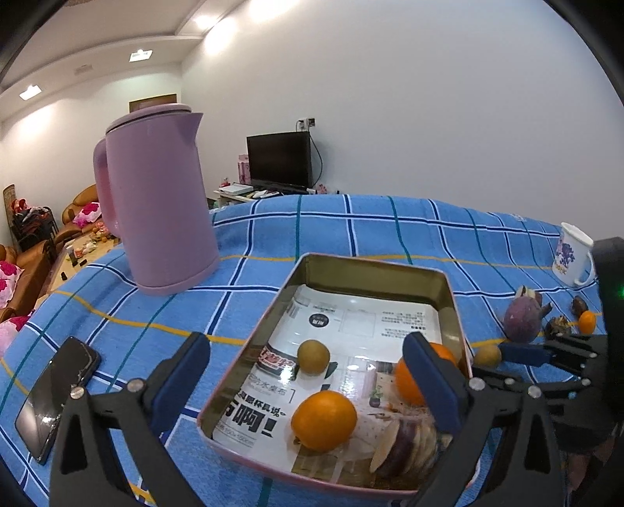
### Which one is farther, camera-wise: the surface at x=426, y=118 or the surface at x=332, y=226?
The surface at x=426, y=118

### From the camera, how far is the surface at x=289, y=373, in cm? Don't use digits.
Seventeen centimetres

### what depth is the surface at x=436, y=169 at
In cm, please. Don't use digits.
One hundred fourteen centimetres

